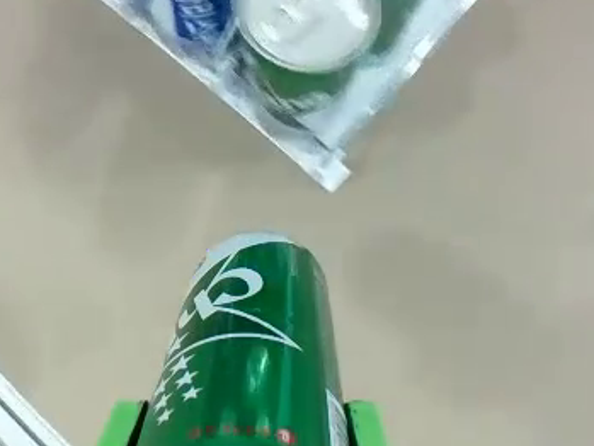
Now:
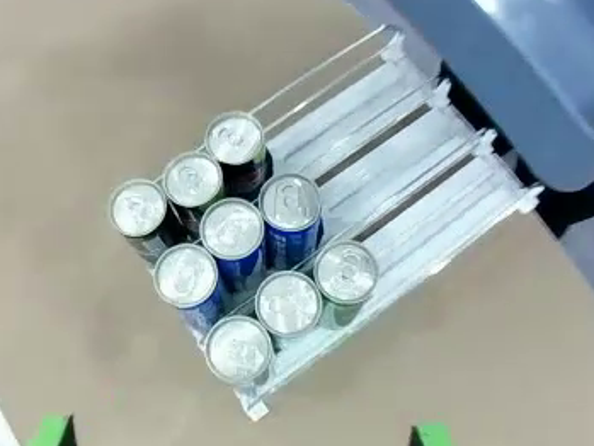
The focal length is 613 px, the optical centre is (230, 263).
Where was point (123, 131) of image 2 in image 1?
out of view
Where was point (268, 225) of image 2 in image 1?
out of view
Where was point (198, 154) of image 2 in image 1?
out of view
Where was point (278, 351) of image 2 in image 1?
[343, 62]
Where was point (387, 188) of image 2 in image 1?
out of view
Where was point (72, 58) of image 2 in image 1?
out of view
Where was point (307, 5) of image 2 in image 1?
out of view
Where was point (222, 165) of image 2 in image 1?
out of view
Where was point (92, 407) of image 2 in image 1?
[54, 236]
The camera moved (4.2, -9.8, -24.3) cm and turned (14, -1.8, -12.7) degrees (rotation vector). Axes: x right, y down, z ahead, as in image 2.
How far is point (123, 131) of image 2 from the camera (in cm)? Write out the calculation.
Match in image 1: out of view, so can't triangulate
Depth ≈ 68.4 cm
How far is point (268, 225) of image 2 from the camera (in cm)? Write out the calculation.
Match in image 1: out of view, so can't triangulate
Depth ≈ 49.8 cm
